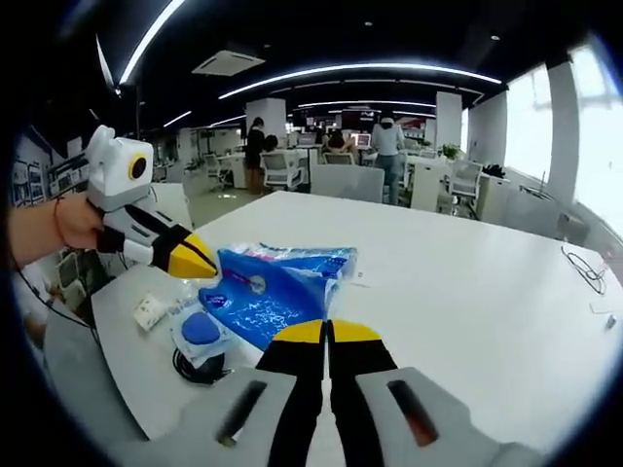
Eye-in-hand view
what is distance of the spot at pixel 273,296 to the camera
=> ~0.17 metres.
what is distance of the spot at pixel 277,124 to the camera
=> ~4.99 metres.
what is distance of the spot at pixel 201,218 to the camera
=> ~2.84 metres.
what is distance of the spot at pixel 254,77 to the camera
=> ~3.63 metres.
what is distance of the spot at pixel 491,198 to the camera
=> ~2.25 metres.
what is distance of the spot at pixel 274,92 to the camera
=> ~4.92 metres.
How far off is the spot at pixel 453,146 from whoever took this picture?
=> ~2.73 metres.
